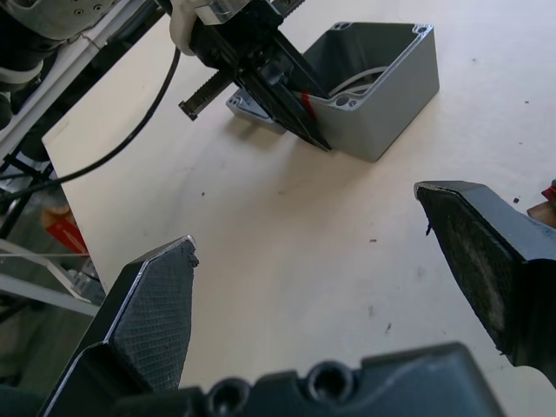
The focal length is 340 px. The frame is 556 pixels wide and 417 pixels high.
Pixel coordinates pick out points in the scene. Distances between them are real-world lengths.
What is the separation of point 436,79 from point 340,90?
0.061 m

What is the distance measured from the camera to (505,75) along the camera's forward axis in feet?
0.674

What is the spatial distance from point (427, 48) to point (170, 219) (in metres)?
0.203

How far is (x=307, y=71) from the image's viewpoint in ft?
0.651

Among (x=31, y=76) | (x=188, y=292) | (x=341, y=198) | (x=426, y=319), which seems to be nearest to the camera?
(x=188, y=292)

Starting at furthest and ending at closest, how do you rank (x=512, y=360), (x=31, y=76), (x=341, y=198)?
1. (x=31, y=76)
2. (x=341, y=198)
3. (x=512, y=360)

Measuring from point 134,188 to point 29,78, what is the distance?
115mm

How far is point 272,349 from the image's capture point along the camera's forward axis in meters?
0.164

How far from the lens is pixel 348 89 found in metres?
0.232

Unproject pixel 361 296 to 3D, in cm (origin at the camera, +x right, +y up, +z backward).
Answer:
(4.0, -4.4, -16.3)

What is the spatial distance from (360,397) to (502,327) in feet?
0.143

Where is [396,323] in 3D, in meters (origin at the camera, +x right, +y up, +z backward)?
(0.053, -0.053, -0.151)

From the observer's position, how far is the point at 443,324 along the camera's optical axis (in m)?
0.144

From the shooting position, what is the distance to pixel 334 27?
0.227m

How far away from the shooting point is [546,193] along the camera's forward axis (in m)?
0.151

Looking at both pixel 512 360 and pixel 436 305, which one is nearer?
pixel 512 360

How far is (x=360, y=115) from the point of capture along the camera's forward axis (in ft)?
0.587

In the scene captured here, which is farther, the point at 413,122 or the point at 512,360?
the point at 413,122

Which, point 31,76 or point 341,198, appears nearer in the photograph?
point 341,198

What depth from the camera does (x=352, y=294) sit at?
0.544 ft

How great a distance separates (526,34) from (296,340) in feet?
0.783

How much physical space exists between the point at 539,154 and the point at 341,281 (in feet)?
0.388

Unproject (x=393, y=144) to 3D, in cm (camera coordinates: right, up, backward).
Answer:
(7.0, 3.7, -20.7)
